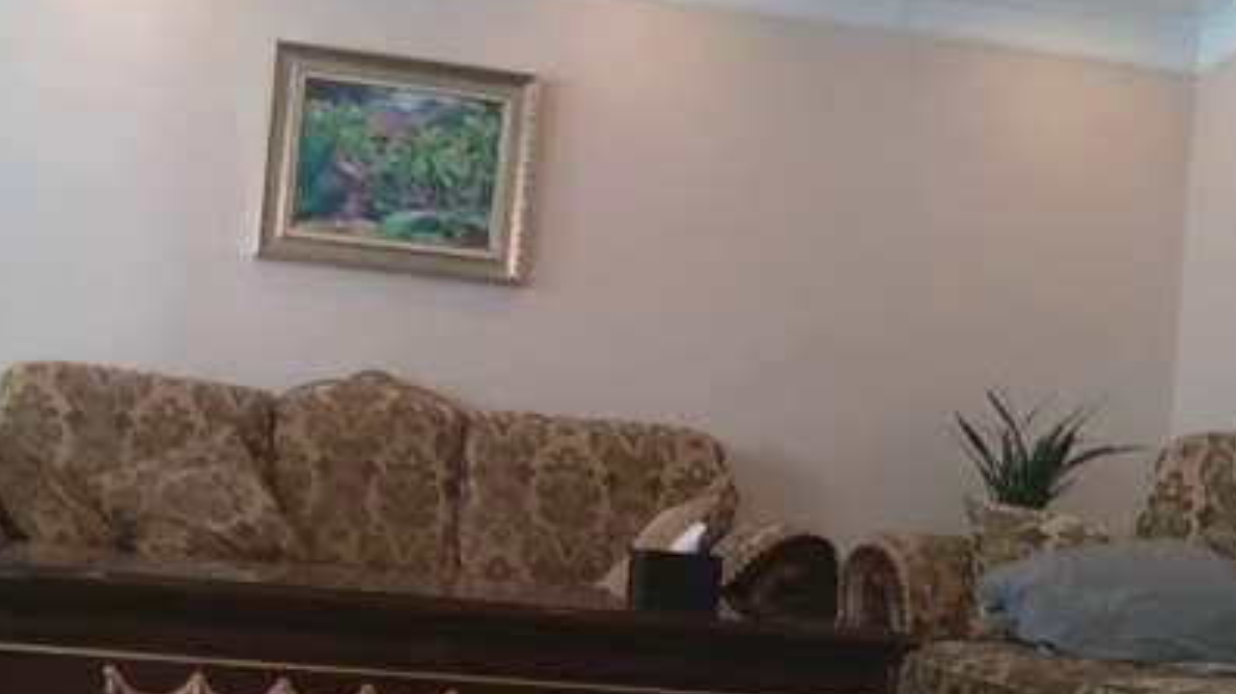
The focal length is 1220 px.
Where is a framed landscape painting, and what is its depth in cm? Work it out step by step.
Location: (400, 166)
Edge pixels: (269, 150), (529, 177)
Span in the image = √((529 − 269)² + (177 − 150)²) = 261 px
Actual span ≈ 76.3 cm
Depth = focal length × actual span / span in the image = 1220 × 76.3 / 261 = 356.7 cm
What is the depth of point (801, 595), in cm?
276.7
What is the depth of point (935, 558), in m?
2.48
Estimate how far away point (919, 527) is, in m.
3.77
